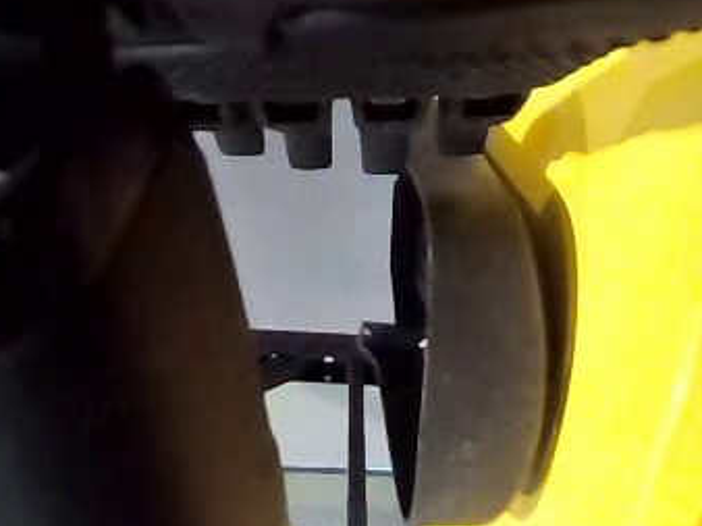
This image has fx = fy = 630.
<question>Is the spot at pixel (275, 520) in excess of 20 centimeters from the lens? Write 1 for yes and 0 for no.</question>
<answer>0</answer>
<question>I'm trying to tell which is farther from the camera, the spot at pixel (505, 312) or the spot at pixel (383, 36). Answer in a sentence.</question>
<answer>Between the spot at pixel (505, 312) and the spot at pixel (383, 36), the more distant from the lens is the spot at pixel (505, 312).</answer>
<question>Report the depth difference of the spot at pixel (530, 331) with respect to the spot at pixel (158, 458). Report lengths in cm. No need to be exact. Answer in a sentence.</question>
<answer>The spot at pixel (530, 331) is more remote from the camera than the spot at pixel (158, 458) by 10 centimeters.</answer>
